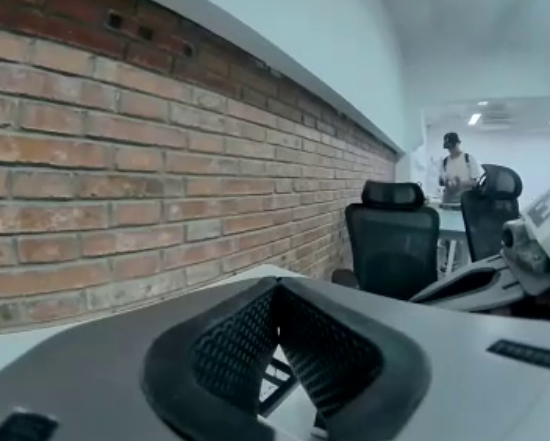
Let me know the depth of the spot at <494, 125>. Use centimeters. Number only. 291.8
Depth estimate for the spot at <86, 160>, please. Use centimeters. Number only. 36.5
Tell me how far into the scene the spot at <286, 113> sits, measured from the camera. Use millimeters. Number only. 824
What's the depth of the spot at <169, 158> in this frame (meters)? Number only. 0.503
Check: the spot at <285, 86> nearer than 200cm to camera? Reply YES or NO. YES
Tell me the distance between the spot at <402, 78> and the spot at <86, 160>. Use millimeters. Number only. 3266
